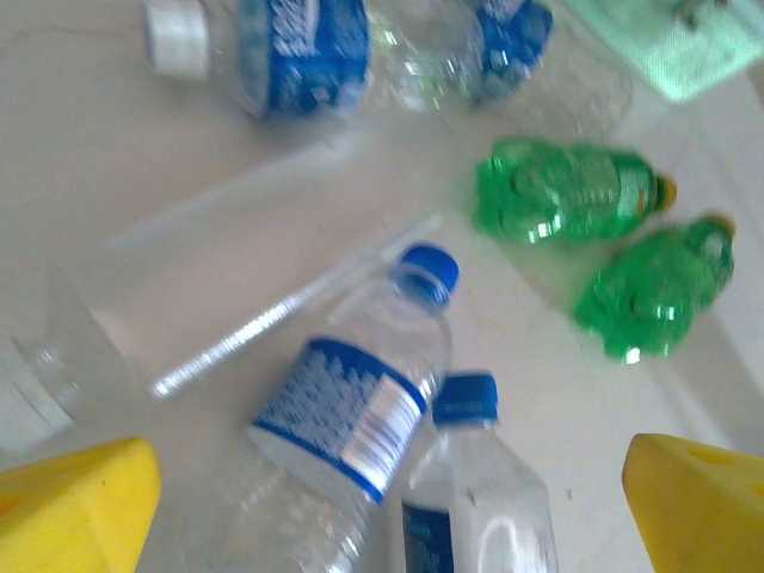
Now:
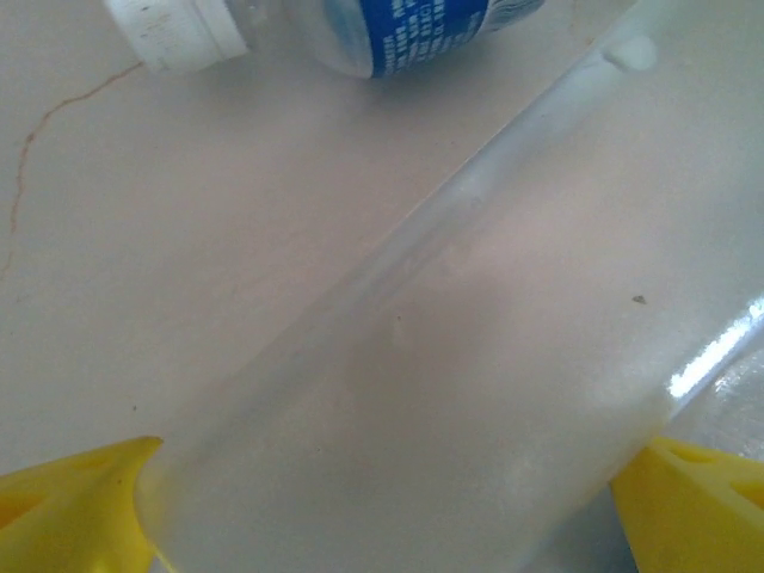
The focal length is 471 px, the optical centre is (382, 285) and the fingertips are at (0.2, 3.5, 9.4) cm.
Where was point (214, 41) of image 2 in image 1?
[193, 66]
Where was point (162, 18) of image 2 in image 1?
[175, 45]
